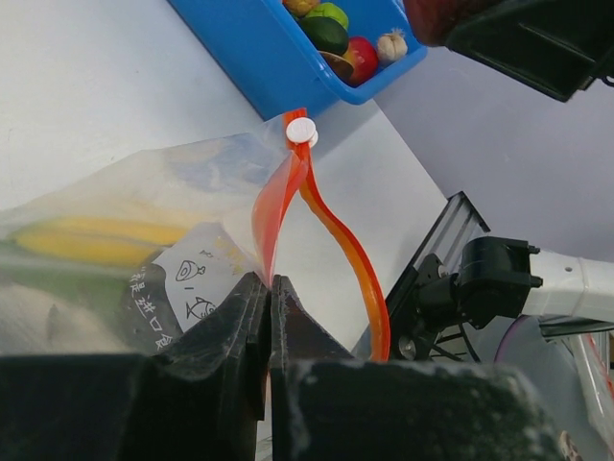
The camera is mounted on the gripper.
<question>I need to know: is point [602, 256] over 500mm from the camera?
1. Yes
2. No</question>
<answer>1</answer>
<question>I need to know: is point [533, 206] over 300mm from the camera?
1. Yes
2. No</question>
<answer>1</answer>
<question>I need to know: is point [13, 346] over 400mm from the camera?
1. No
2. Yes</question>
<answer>1</answer>
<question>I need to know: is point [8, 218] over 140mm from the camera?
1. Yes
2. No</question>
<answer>1</answer>
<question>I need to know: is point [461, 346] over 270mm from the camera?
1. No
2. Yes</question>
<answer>2</answer>
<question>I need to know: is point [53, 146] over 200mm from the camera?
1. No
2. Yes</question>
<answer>2</answer>
